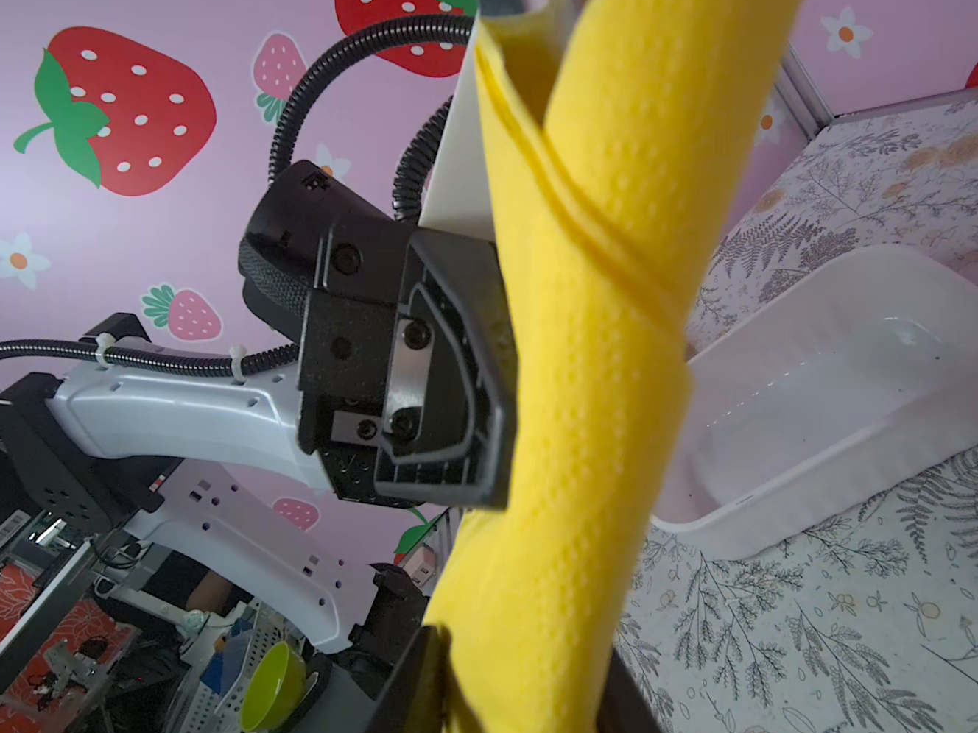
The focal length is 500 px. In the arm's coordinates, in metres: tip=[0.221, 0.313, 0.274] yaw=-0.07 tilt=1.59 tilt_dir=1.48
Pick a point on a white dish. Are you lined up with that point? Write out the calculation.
White dish: pixel (854, 385)
Spot straight below the gripper: below the image
Offset right in the image ≈ 0.143 m
Offset up in the image ≈ 0.280 m
Image right, in the arm's axes = (cos(yaw), sin(yaw)) = (cos(-0.07), sin(-0.07)) = (0.998, -0.070)
Image up, in the arm's axes = (-sin(yaw), cos(yaw)) = (0.070, 0.998)
Move = offset right × image right + offset up × image up = 0.143 × (0.998, -0.070) + 0.280 × (0.070, 0.998) = (0.162, 0.269) m
New position = tip + move = (0.221, 0.313) + (0.162, 0.269) = (0.383, 0.582) m
Length of the move = √(0.162² + 0.269²) = 0.314 m
Lined up (within 0.02 m)? 0.314 ≥ 0.02, so no
